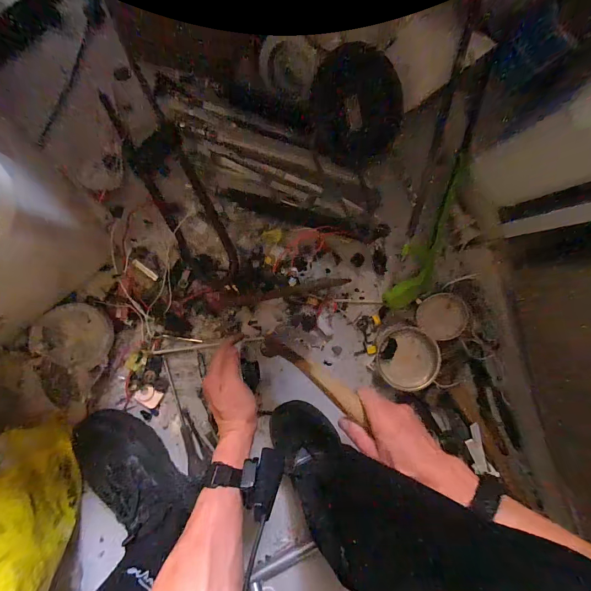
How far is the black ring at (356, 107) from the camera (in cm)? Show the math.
Opposite edges: (356, 41), (356, 171)
True size ≈ 20.5 cm
Apparent size = 171 - 41 = 130 px
Focal length ≈ 320 px
Depth = focal length × true size / apparent size = 320 × 20.5 / 130 = 50.5 cm
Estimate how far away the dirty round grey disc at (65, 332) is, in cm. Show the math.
Opposite edges: (27, 338), (114, 337)
True size ≈ 12.9 cm
Apparent size = √((114 - 27)² + (338 - 337)²) = 87 px
Depth = focal length × true size / apparent size = 320 × 12.9 / 87 = 47.4 cm
